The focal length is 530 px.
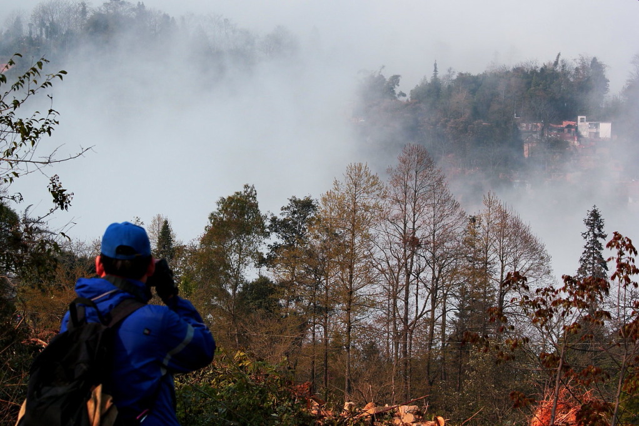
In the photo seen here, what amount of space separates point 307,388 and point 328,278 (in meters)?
21.9

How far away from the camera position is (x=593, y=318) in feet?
21.0

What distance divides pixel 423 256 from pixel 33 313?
84.7 ft

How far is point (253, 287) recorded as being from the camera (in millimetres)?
34688

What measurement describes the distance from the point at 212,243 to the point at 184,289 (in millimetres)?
10820

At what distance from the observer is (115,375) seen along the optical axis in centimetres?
229

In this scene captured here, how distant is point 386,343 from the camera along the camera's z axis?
28.8 meters

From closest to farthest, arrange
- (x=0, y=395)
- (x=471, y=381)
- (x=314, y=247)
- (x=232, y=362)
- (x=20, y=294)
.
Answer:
(x=0, y=395)
(x=232, y=362)
(x=20, y=294)
(x=471, y=381)
(x=314, y=247)

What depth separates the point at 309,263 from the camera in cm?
2970

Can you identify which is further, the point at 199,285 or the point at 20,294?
the point at 199,285

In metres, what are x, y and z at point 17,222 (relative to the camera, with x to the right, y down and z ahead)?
(-3.72, 0.12, 6.50)

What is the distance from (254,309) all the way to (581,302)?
2817 cm

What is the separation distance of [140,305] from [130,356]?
22 centimetres

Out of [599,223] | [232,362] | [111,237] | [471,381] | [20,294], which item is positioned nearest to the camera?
[111,237]

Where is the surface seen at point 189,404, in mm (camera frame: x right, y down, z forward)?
(-1295, 1913, 5281)

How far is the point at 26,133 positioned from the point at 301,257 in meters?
24.7

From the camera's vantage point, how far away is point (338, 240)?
94.8 ft

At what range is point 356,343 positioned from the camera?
89.2 ft

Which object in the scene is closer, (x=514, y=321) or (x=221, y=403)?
(x=221, y=403)

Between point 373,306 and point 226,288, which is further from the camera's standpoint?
point 226,288

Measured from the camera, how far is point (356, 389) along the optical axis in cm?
2053

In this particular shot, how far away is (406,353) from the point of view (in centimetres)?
2931

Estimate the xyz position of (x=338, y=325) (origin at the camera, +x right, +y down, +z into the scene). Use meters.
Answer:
(0.98, 5.77, 27.20)
